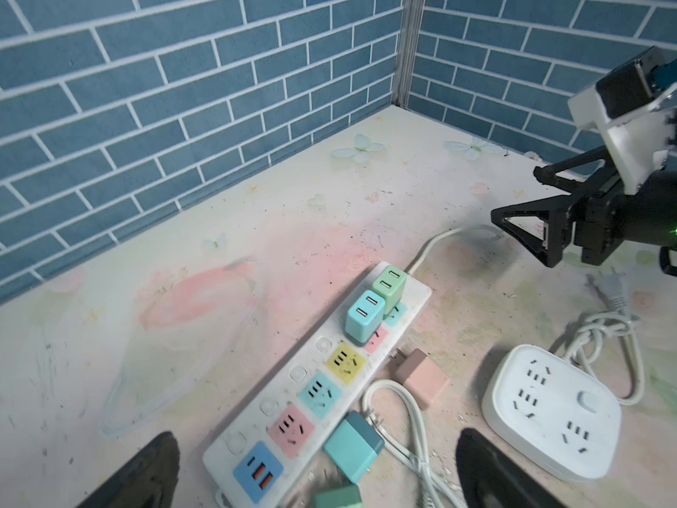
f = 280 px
Query: vertically in the picture, does the green plug at 390,288 go down or up to reach the white power strip at 297,374?
Result: down
Query: The spot occupied by the teal plug at 363,316 is where the green plug at 390,288 needs to end up; what move in the camera's left/right, up/down and forward/back directions gets it there? (Unit: centimeters) Round it.
Result: 3 centimeters to the left / 3 centimeters down / 2 centimeters back
Query: Relative to the white power strip at 297,374, is the gripper positioned on the left or the right in this image?
Result: right
